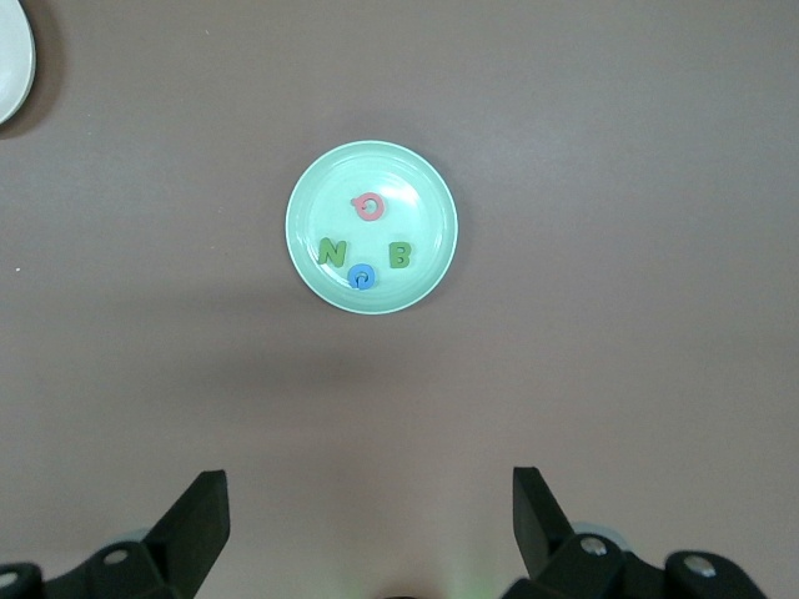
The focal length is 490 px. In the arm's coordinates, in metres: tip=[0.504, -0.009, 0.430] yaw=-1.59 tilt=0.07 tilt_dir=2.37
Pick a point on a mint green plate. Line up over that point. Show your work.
Mint green plate: at (370, 215)
Going straight down, the gripper lands at: (406, 293)
Gap right in the image ~ -0.043 m
Gap up in the image ~ 0.092 m
Image right, in the arm's axes = (cos(yaw), sin(yaw)) = (cos(-1.59), sin(-1.59)) = (-0.019, -1.000)
Image up, in the arm's axes = (-sin(yaw), cos(yaw)) = (1.000, -0.019)
Move = gap right * image right + gap up * image up = -0.043 * (-0.019, -1.000) + 0.092 * (1.000, -0.019) = (0.093, 0.041) m
New position = tip + move = (0.504, -0.009) + (0.093, 0.041) = (0.597, 0.032) m
Distance to move = sqrt(0.093**2 + 0.041**2) = 0.102 m
Lined up before the move (within 0.02 m)? 0.102 >= 0.02, so no
